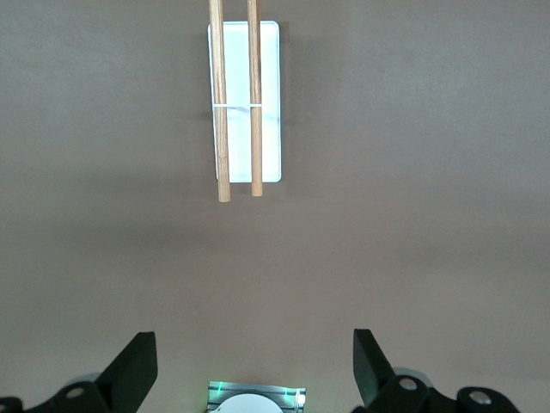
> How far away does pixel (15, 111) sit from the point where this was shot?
21in
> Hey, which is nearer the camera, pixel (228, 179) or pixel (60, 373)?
pixel (228, 179)
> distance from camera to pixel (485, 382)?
26in
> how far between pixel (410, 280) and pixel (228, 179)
15in
